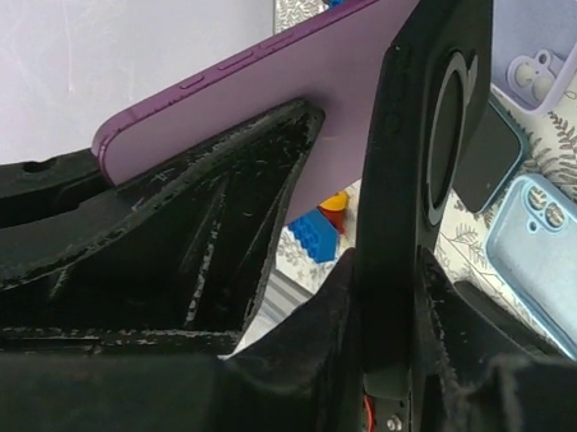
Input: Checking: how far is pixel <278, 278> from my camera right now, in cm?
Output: About 72.9 centimetres.
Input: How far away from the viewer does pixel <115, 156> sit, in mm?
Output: Maybe 168 millimetres.
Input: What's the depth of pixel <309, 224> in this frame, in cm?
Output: I'd estimate 53.1 centimetres.
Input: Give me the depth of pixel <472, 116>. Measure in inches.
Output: It's about 7.6 inches away.
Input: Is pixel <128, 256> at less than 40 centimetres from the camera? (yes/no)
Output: Yes.
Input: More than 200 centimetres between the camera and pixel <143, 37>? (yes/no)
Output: No.
